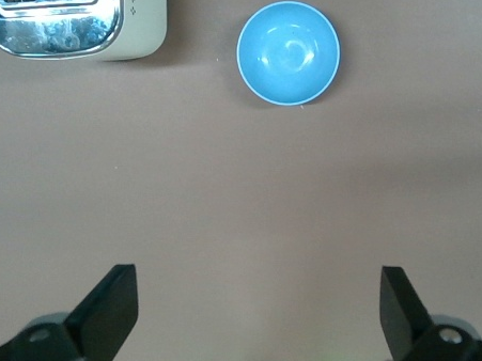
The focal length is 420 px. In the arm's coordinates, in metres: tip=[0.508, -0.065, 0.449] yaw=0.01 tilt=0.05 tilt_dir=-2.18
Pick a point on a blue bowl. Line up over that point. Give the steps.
Blue bowl: pixel (289, 49)
Where the gripper would land: (286, 137)
Offset right in the picture ≈ 0.006 m
Offset up in the picture ≈ 0.126 m
Picture right, in the arm's axes = (cos(yaw), sin(yaw)) = (cos(0.01), sin(0.01)) = (1.000, 0.010)
Picture up, in the arm's axes = (-sin(yaw), cos(yaw)) = (-0.010, 1.000)
Move = offset right × picture right + offset up × picture up = 0.006 × (1.000, 0.010) + 0.126 × (-0.010, 1.000) = (0.005, 0.126) m
New position = tip + move = (0.508, -0.065) + (0.005, 0.126) = (0.513, 0.061) m
Distance to move = √(0.005² + 0.126²) = 0.126 m
Lined up before moving (within 0.02 m)? 0.126 ≥ 0.02, so no
